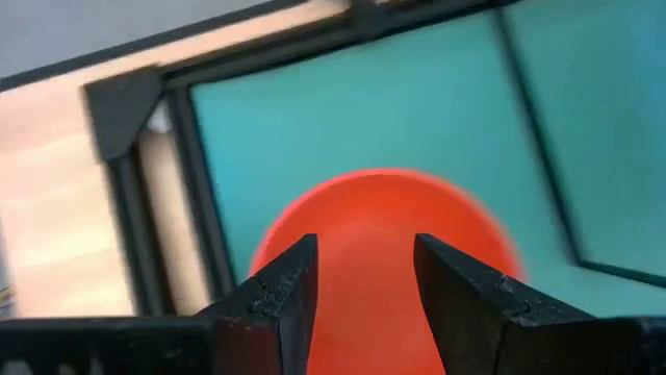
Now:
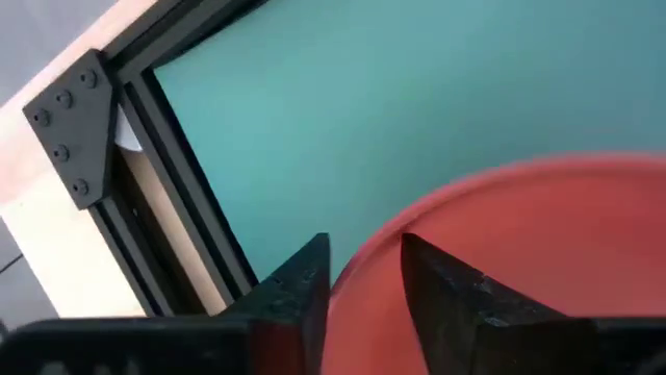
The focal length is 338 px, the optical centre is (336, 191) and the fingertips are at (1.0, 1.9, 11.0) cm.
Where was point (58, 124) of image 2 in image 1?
[107, 102]
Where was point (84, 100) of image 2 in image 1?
[136, 92]
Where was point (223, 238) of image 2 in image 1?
[213, 215]
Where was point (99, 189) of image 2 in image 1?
[122, 150]
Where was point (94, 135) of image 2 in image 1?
[132, 115]
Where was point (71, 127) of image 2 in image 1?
[117, 106]
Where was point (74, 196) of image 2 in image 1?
[97, 152]
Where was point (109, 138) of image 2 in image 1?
[144, 120]
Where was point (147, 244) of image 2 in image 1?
[141, 202]
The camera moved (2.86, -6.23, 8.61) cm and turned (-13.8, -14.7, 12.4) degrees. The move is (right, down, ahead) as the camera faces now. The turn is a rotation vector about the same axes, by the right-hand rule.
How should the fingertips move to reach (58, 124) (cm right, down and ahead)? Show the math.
Match in image 1: (107, 102)
Lens distortion: small
Corrected for the turn = (107, 102) rotated by (13.8, 14.7, -12.4) degrees = (185, 68)
Disparity in x = 185 - 58 = 127 px
Pixels from centre = 185 - 336 = -151 px
Depth = (focal length * move right - pixels from centre * move ahead) / disparity = (338 * 2.86 - (-151) * 8.61) / 127 = (966.68 - (-1300.11)) / 127 = 2266.79 / 127 = 17.8 cm
Right of the camera ~ -14.8 cm
Down from the camera ~ -3.6 cm
Offset = (right, down, depth) - fingertips = (-14.8, -3.6, 17.8) - (1.0, 1.9, 11.0) = (-15.8, -5.5, 6.8) cm
Between the fingers? no
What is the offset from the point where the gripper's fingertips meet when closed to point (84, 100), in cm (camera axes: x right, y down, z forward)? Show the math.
Match in image 1: (136, 92)
Lens distortion: small
Corrected for the turn = (136, 92) rotated by (13.8, 14.7, -12.4) degrees = (204, 51)
Disparity in x = 204 - 84 = 120 px
Pixels from centre = 204 - 336 = -132 px
Depth = (focal length * move right - pixels from centre * move ahead) / disparity = (338 * 2.86 - (-132) * 8.61) / 120 = (966.68 - (-1136.52)) / 120 = 2103.2 / 120 = 17.5 cm
Right of the camera ~ -13.2 cm
Down from the camera ~ -4.8 cm
Offset = (right, down, depth) - fingertips = (-13.2, -4.8, 17.5) - (1.0, 1.9, 11.0) = (-14.2, -6.7, 6.5) cm
Between the fingers? no
